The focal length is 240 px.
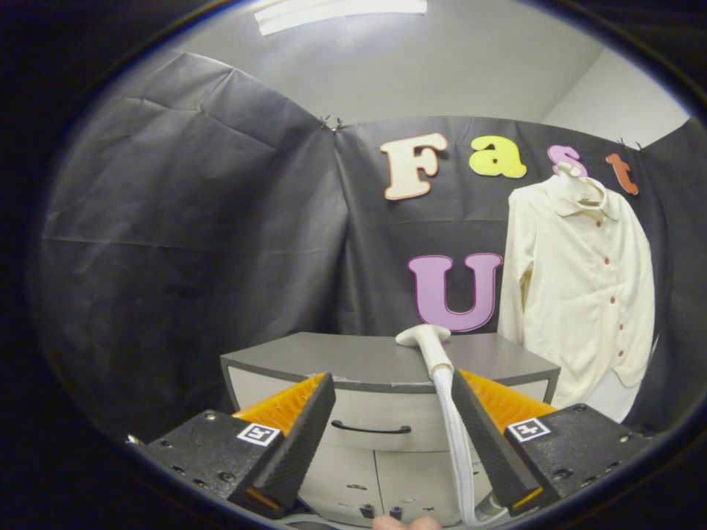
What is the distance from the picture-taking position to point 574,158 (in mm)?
617

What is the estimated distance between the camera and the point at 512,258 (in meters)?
0.383

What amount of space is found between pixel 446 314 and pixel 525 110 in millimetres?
2763

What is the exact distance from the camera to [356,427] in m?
0.264

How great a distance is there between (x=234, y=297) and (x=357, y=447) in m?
0.458

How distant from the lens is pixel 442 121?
840 millimetres

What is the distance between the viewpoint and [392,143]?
2.828 feet

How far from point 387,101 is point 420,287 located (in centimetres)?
205.0

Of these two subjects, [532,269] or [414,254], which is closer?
[532,269]

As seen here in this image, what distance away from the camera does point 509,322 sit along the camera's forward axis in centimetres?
39.9

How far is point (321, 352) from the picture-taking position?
405 mm

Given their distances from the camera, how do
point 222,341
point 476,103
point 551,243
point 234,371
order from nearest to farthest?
point 234,371 → point 551,243 → point 222,341 → point 476,103

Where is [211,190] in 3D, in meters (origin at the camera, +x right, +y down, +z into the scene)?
(-0.347, -0.202, 0.479)

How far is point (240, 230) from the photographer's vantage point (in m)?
0.568

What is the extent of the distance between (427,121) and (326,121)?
1.478 feet

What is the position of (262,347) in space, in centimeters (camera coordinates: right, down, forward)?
(-18.6, 18.0, 42.9)

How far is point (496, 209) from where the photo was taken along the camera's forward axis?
2.309 feet

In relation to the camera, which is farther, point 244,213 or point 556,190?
point 244,213

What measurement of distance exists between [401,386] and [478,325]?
22.43 inches

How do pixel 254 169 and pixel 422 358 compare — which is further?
pixel 254 169

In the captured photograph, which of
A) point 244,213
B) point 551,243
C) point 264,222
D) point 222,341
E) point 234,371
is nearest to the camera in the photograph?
point 234,371

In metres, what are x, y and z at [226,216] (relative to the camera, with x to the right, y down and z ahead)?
(-0.318, -0.138, 0.528)

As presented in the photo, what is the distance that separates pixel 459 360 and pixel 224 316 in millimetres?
515
